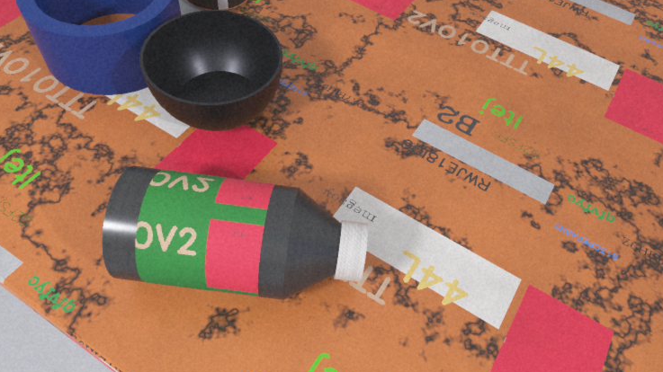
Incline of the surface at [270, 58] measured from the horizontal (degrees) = 75
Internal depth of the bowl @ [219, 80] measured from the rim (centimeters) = 3.7
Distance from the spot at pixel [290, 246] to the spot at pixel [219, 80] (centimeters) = 16.5
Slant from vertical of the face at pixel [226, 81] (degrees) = 90
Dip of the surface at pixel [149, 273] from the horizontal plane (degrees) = 82
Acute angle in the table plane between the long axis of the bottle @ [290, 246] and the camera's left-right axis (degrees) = 6
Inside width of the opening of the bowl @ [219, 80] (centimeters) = 8.0
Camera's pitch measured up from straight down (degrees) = 35
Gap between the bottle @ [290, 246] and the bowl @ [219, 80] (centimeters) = 4.2
